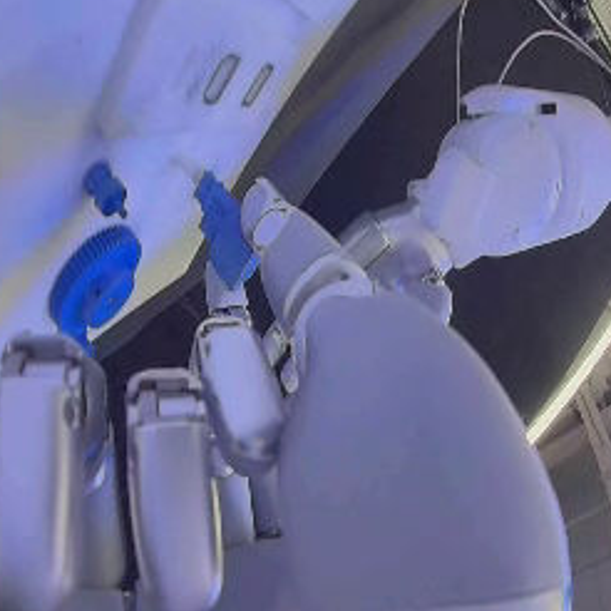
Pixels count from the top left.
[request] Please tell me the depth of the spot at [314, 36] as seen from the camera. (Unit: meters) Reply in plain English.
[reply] The distance from the camera to the spot at [314, 36] is 0.196 meters.
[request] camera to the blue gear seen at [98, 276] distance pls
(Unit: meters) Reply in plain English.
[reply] The blue gear seen at [98, 276] is at a depth of 0.159 meters.
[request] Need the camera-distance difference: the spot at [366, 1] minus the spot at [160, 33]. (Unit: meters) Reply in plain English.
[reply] The additional distance from the camera to the spot at [366, 1], beyond the spot at [160, 33], is 0.117 meters.
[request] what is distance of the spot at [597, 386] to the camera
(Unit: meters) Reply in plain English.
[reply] The z-distance from the camera to the spot at [597, 386] is 2.140 meters.
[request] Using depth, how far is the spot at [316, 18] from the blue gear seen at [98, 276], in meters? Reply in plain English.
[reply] The spot at [316, 18] and the blue gear seen at [98, 276] sit about 0.169 meters from each other.
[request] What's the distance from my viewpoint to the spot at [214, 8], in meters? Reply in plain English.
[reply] The distance between the lens and the spot at [214, 8] is 0.111 meters.
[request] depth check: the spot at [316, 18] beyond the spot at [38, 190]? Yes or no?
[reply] yes
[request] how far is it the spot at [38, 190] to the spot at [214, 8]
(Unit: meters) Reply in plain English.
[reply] Measured point to point, the spot at [38, 190] and the spot at [214, 8] are 0.086 meters apart.
